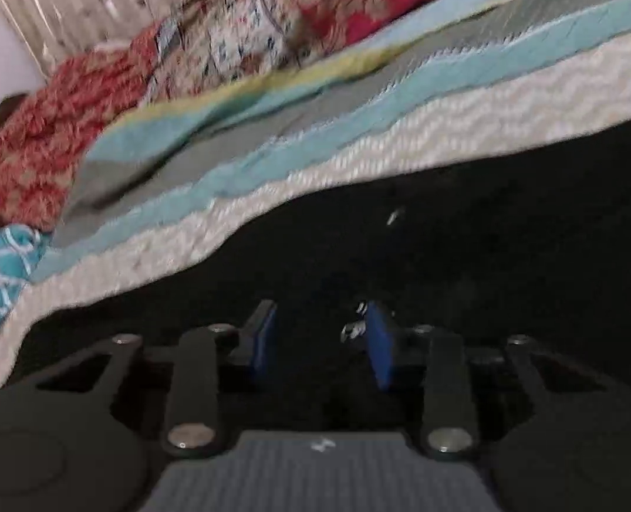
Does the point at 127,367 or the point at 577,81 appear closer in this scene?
the point at 127,367

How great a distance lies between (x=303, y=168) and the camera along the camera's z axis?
1.521 ft

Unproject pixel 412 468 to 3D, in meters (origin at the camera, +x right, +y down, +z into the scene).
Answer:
(0.013, 0.029, 0.054)

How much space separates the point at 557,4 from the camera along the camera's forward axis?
37.2cm

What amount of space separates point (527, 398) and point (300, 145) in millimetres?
473

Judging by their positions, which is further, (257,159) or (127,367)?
(257,159)

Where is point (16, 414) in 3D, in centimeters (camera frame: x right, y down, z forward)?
(-4.7, 2.6, 5.5)

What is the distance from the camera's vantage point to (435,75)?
0.418 meters

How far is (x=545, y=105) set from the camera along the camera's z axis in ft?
0.937

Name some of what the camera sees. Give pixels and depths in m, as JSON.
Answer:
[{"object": "bedspread", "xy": [505, 70], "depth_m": 0.352}]

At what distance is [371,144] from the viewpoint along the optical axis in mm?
406

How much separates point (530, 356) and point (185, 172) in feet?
2.222

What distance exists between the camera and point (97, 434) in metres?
0.055

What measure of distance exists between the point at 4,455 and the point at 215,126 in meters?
0.730

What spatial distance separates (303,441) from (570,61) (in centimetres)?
37.5

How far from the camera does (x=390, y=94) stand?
1.482ft

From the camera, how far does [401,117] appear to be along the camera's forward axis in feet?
1.326

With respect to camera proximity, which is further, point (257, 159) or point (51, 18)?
point (51, 18)
